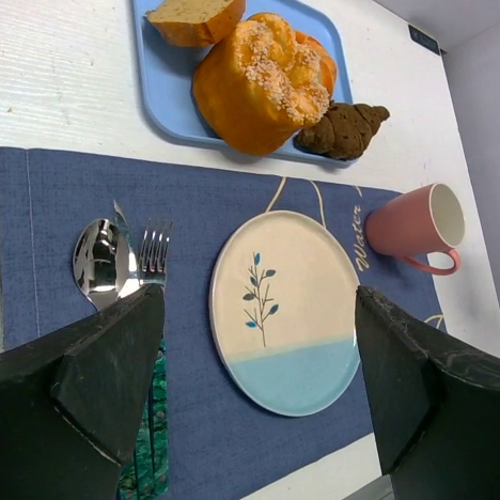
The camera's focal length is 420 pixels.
How far is the blue tray near x=168, y=66 displaced sideways from the gripper fingers, in inches? Leave out the unit. Use signs: + is right.
Answer: -3.9
How far is the pink cup near x=422, y=221 from my fingertips, in inches? Leave out the unit.
Answer: 14.8
Does reaching the spoon near x=102, y=249 mean moving the hand left or right?
Answer: left
If the end effector travels 15 inches straight along where it's pointed, does it stop short of the bread near x=197, y=16? True or false?
Answer: False
Is the gripper to the left of the bread near x=197, y=16 in the image? True or false?
Answer: False
What direction, left or right, puts the gripper in line with the fork near x=156, y=235?
Answer: left
